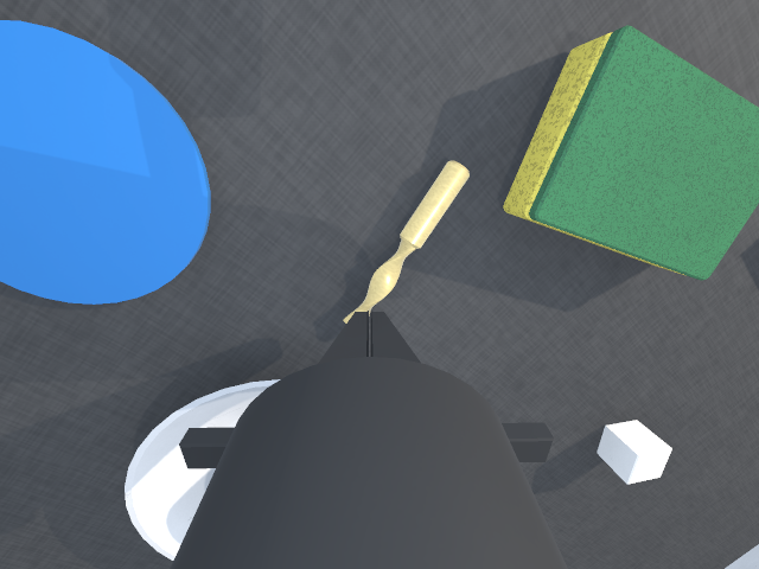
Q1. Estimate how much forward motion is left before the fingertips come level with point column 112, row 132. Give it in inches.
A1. Roughly 0.3 inches.

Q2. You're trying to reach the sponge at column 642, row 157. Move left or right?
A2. Right.

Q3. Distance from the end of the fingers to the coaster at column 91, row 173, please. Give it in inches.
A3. It measures 4.8 inches.

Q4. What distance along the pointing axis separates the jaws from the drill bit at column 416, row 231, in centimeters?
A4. 1.6 centimeters ahead.

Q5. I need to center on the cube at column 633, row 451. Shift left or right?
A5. Going by the photo, right.

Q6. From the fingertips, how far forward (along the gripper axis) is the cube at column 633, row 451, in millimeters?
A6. 18 millimeters more.

